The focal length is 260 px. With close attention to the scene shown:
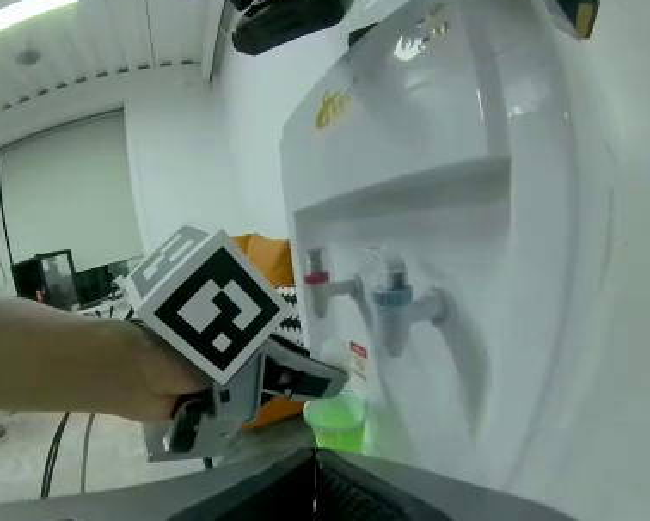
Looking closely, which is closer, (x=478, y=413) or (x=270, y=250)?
(x=478, y=413)

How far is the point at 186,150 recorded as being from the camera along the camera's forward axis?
7.716 ft

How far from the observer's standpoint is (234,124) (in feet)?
6.409

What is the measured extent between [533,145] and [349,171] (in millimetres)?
123

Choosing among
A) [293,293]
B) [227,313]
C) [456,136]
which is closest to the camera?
[456,136]

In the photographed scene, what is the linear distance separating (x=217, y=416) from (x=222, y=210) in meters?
2.584

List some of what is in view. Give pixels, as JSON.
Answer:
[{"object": "translucent green cup", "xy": [337, 422]}]

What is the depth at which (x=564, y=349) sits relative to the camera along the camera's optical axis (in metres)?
0.084

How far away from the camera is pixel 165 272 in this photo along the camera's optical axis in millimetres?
126

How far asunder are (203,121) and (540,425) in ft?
9.976

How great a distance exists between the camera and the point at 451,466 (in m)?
0.157

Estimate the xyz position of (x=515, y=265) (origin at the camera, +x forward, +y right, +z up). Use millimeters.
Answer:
(104, 86, 1)

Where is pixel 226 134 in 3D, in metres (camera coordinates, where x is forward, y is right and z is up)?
(2.382, -0.926, 1.226)

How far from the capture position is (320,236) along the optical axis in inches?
12.33

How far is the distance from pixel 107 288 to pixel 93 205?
0.833 metres

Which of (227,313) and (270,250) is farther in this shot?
(270,250)

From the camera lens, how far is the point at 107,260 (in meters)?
2.171

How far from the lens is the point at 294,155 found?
271mm
